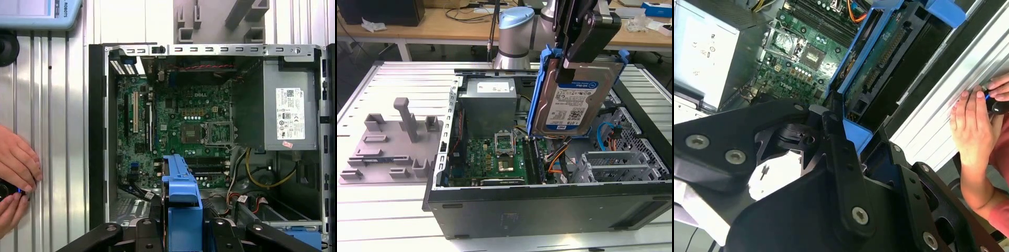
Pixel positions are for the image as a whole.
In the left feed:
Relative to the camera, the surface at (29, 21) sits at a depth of 44 cm.
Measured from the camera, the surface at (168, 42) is 47 cm away.
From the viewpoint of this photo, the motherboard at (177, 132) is 45 cm away.
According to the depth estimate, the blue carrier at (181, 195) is 13 cm from the camera.
